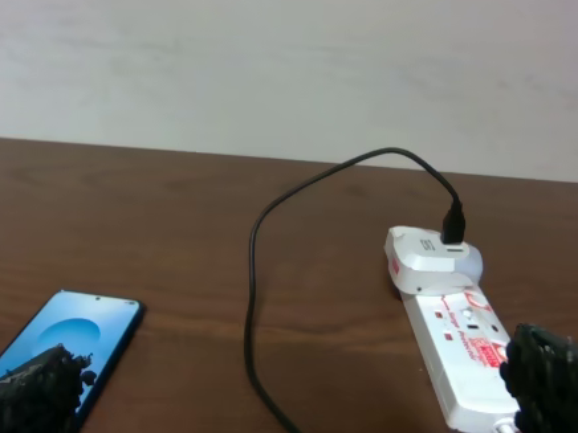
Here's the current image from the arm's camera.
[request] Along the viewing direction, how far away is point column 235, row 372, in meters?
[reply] 0.293 meters
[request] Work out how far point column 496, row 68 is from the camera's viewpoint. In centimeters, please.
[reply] 55.6 centimeters
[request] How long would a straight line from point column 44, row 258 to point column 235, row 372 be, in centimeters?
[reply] 21.5 centimeters
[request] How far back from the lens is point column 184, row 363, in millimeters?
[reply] 295 millimeters
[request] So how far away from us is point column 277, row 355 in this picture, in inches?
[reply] 12.2 inches
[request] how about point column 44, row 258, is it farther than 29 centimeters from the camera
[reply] yes
